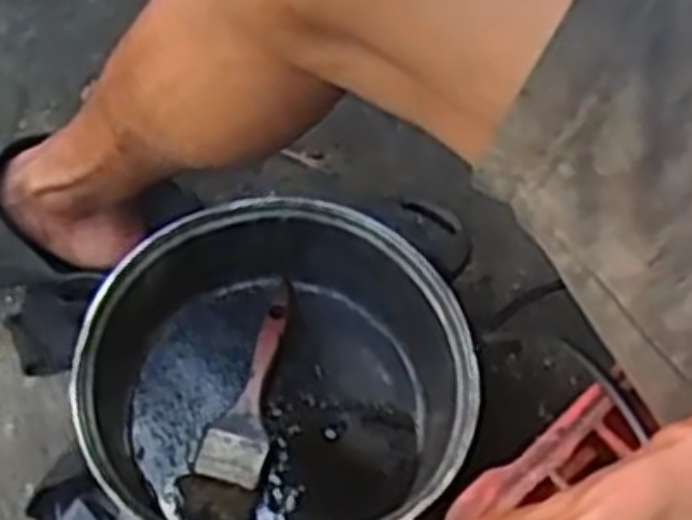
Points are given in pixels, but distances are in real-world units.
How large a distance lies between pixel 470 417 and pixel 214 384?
19.6 cm

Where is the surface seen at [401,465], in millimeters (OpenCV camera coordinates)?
(37, 142, 787)

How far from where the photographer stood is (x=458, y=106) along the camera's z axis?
433mm

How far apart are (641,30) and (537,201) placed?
0.082 meters

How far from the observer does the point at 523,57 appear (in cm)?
39.9

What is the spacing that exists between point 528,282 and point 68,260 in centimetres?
33.6

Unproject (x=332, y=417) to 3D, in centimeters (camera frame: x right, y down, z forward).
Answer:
(-1.0, 10.9, 78.1)

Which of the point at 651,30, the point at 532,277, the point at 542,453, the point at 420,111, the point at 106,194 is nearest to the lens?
the point at 651,30

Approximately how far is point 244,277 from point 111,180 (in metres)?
0.139

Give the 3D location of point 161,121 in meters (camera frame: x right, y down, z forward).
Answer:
(-0.101, -0.075, 0.600)

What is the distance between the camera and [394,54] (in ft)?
1.389

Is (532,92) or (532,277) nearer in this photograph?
(532,92)

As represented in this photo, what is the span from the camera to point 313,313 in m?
0.808

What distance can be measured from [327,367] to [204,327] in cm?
9.2

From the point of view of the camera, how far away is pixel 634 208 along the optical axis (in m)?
0.422

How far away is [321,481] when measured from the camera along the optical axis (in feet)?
2.529

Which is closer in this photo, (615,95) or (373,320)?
(615,95)

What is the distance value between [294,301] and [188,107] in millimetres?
254

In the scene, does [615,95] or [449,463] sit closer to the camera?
[615,95]

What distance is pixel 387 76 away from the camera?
444 mm

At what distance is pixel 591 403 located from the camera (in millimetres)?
542

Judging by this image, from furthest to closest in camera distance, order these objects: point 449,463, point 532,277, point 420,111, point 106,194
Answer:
point 532,277 → point 106,194 → point 449,463 → point 420,111

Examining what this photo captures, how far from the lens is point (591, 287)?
0.460 metres
